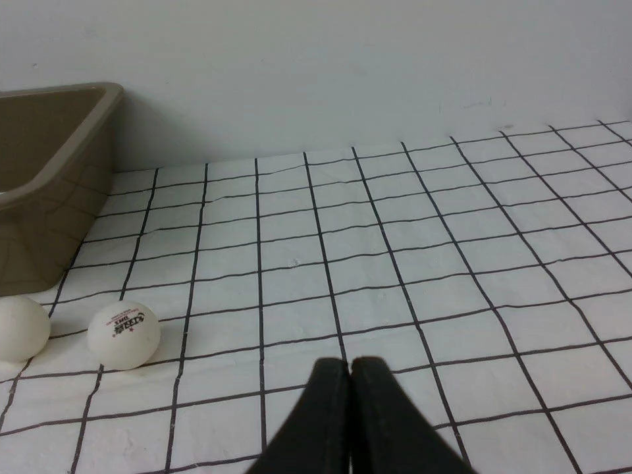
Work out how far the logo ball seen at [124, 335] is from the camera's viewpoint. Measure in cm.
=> 34.6 cm.
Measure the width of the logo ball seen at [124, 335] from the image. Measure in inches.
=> 1.6 in.
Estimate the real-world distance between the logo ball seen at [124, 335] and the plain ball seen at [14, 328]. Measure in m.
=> 0.073 m.
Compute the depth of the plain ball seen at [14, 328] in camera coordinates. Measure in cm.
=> 36.2 cm.
